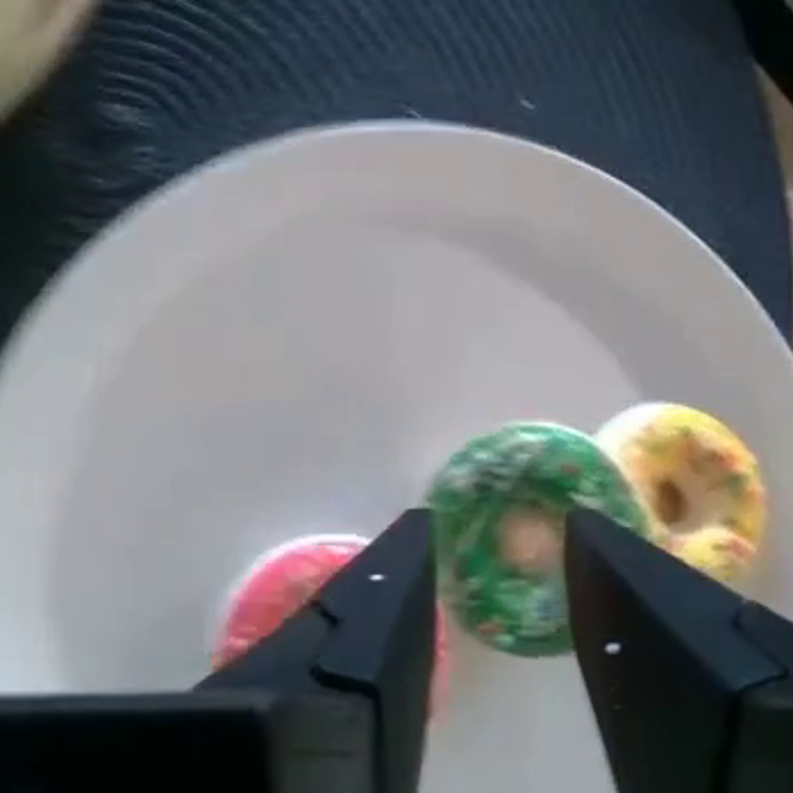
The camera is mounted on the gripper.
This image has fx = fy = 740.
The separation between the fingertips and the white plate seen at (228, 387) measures 3 in.
